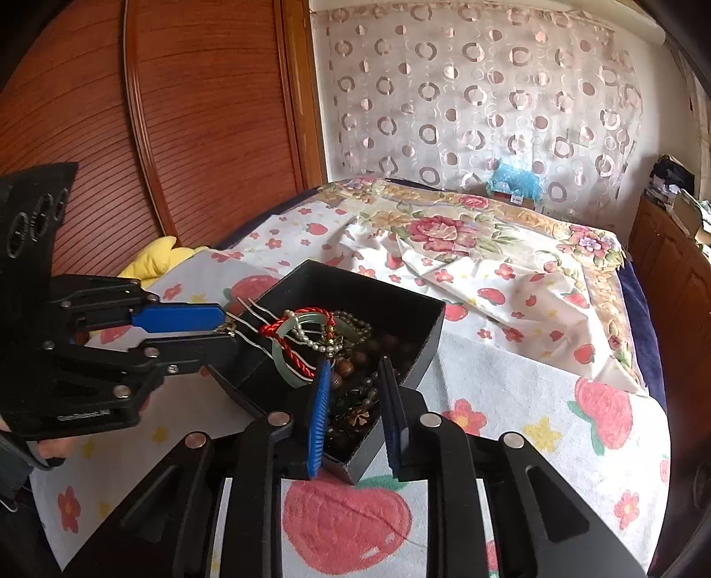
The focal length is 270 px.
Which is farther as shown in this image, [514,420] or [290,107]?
[290,107]

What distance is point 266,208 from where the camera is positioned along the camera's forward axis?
3.675 ft

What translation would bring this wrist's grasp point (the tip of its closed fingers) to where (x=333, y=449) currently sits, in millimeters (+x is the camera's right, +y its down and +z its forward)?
(-14, 54, 19)

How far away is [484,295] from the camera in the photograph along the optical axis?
2.144 ft

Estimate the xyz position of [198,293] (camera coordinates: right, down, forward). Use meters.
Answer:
(-0.203, -0.008, 0.316)

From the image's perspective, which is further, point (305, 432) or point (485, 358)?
point (485, 358)

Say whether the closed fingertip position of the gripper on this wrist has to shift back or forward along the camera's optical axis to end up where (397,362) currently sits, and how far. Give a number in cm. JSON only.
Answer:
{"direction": "forward", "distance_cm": 5.8}

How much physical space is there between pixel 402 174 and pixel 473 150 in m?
0.584

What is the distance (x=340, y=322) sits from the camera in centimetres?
21.4

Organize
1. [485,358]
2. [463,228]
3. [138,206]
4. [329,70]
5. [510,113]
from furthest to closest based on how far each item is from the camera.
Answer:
[329,70] > [510,113] > [463,228] > [138,206] > [485,358]

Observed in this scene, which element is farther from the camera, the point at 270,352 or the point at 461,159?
the point at 461,159

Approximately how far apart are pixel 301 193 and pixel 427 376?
120.5 cm

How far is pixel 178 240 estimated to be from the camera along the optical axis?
0.789 metres

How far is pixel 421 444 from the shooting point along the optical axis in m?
0.072

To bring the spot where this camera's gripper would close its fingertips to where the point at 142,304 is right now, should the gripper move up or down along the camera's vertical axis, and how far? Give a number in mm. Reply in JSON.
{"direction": "up", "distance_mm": 33}

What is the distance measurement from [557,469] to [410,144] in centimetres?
203.9

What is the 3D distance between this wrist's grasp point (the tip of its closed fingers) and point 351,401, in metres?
0.052

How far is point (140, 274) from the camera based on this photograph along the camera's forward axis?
0.500 meters

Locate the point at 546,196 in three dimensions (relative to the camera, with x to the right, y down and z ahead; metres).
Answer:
(1.290, -0.693, 1.407)

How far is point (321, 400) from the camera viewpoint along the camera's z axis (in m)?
0.092

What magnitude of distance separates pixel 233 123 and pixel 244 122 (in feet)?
0.178

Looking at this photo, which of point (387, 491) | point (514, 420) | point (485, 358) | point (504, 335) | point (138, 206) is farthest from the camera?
point (138, 206)

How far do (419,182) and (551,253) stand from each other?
1.311 meters

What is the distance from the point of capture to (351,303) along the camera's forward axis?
0.731 feet

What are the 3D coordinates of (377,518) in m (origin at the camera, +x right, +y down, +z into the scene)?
(0.014, 0.131, 0.126)

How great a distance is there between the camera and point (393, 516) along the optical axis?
126 mm

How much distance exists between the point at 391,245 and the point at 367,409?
0.710m
